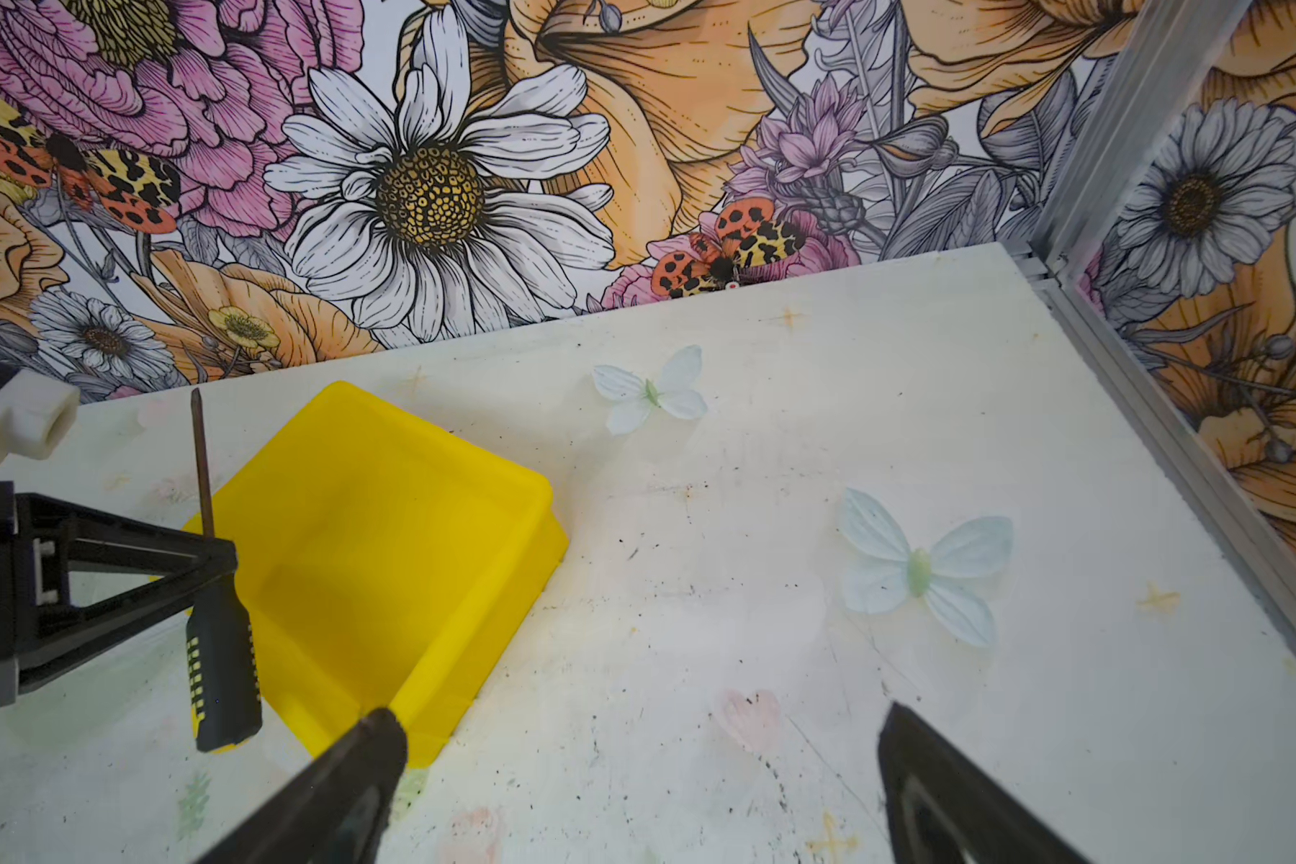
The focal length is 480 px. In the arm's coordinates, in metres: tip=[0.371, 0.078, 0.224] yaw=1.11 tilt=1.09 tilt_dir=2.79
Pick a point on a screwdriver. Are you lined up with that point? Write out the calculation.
Screwdriver: pixel (226, 700)
Going straight down, the gripper lands at: (709, 786)
Error right in the image: about -0.222 m
Error up in the image: about 0.031 m
Image right, in the arm's axes = (cos(yaw), sin(yaw)) = (cos(1.11), sin(1.11)) = (0.445, 0.896)
Image up, in the arm's axes = (-sin(yaw), cos(yaw)) = (-0.896, 0.445)
Move = error right * image right + error up * image up = -0.222 * (0.445, 0.896) + 0.031 * (-0.896, 0.445) = (-0.127, -0.185) m
Target = tip + move = (0.371, 0.078) + (-0.127, -0.185) = (0.244, -0.107) m
Distance to move = sqrt((-0.127)^2 + (-0.185)^2) = 0.224 m
Lined up (within 0.02 m)? 0.224 >= 0.02, so no
